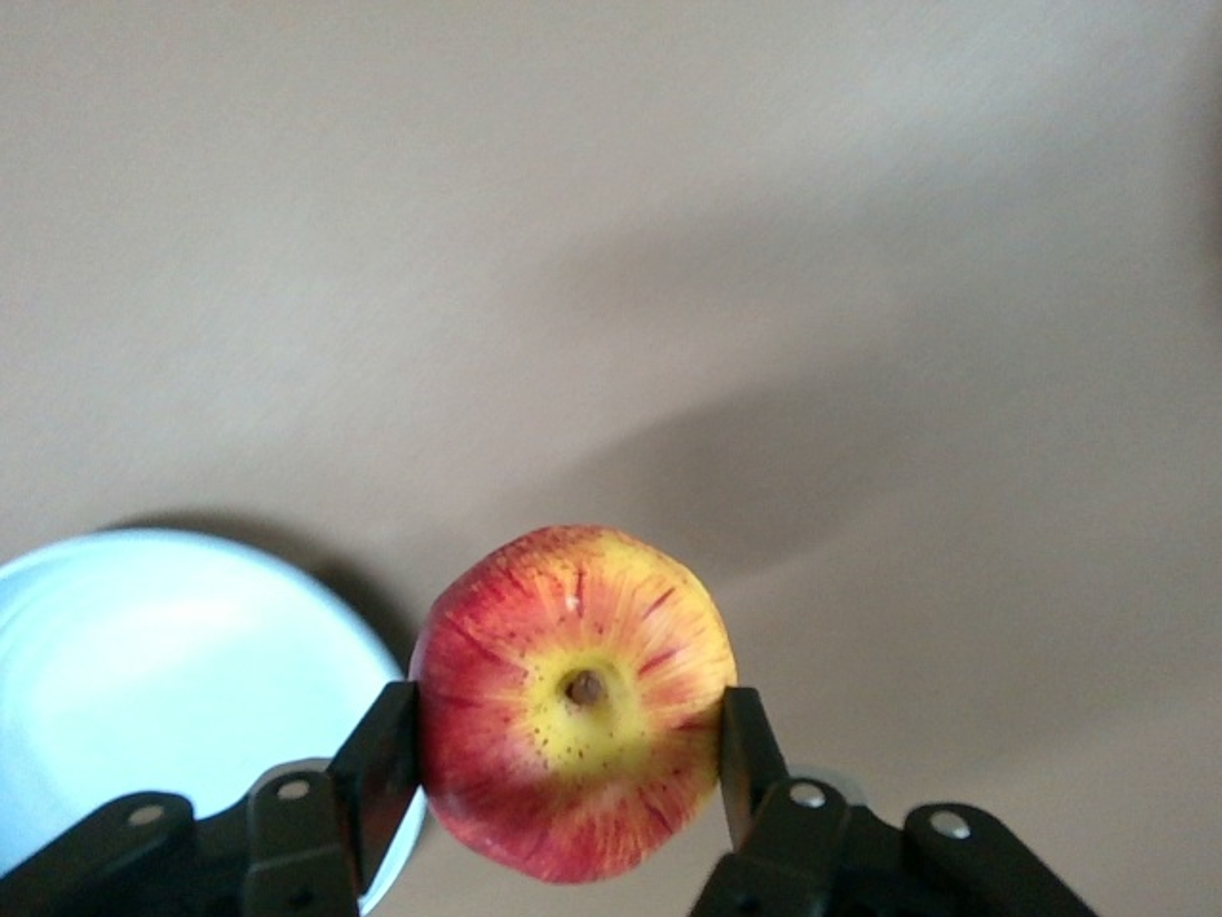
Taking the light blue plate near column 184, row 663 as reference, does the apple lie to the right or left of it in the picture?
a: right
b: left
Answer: a
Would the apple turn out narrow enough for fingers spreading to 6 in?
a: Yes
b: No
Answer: a
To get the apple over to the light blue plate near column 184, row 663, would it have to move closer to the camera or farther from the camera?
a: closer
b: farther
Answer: b
